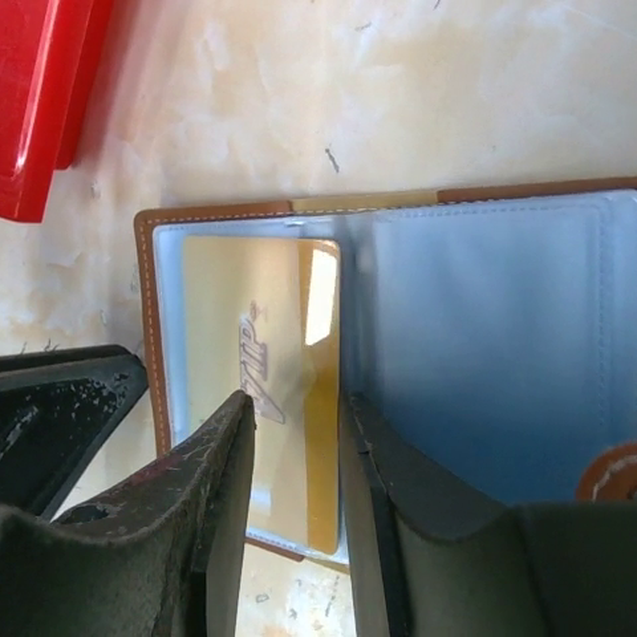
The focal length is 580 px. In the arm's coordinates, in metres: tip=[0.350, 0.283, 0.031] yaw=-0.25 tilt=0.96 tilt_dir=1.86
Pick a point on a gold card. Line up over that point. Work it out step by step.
Gold card: at (260, 279)
Where the gripper would land: (306, 399)
Gap right in the image ~ -0.014 m
Gap up in the image ~ 0.031 m
Image right, in the arm's axes = (cos(yaw), sin(yaw)) = (cos(-0.25), sin(-0.25)) = (0.969, -0.247)
Image up, in the arm's axes = (-sin(yaw), cos(yaw)) = (0.247, 0.969)
Move = gap right * image right + gap up * image up = -0.014 * (0.969, -0.247) + 0.031 * (0.247, 0.969) = (-0.006, 0.033) m
Target = tip + move = (0.350, 0.283) + (-0.006, 0.033) = (0.344, 0.316) m
Length of the move = sqrt((-0.006)**2 + 0.033**2) = 0.034 m
Lined up before moving (within 0.02 m)? 0.034 >= 0.02, so no
